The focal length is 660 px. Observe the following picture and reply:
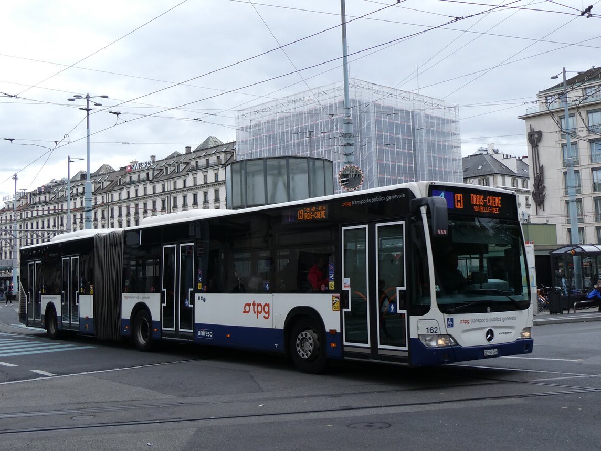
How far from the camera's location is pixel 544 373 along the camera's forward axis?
10506 mm

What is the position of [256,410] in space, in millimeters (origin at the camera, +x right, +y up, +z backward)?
(-552, -2340, -8379)

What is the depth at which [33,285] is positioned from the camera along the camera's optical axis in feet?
71.1

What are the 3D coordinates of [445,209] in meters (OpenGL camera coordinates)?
(1.94, 0.22, -8.87)

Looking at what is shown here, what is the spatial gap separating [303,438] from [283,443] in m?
0.26

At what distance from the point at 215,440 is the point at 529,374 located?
19.0ft

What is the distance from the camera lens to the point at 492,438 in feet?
21.2

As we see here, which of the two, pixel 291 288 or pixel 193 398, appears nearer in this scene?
pixel 193 398

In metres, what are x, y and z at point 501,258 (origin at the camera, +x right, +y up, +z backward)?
(3.03, -0.50, -10.03)

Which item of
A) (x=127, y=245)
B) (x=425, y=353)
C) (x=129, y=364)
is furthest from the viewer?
(x=127, y=245)

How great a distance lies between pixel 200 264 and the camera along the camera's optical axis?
1410 cm

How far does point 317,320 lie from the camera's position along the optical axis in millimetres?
10979

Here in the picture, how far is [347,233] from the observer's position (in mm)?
10592

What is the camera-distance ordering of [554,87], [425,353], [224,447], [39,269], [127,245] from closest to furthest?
[224,447] → [425,353] → [127,245] → [39,269] → [554,87]

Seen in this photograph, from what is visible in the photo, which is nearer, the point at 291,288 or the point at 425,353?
the point at 425,353

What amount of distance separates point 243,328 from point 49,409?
440 cm

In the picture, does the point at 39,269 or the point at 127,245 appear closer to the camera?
the point at 127,245

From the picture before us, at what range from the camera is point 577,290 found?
102 ft

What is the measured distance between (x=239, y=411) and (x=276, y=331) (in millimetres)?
3510

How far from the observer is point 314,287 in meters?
11.1

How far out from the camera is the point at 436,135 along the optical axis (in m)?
52.1

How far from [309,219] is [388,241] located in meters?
1.90

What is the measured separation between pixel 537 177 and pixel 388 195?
63.3 meters
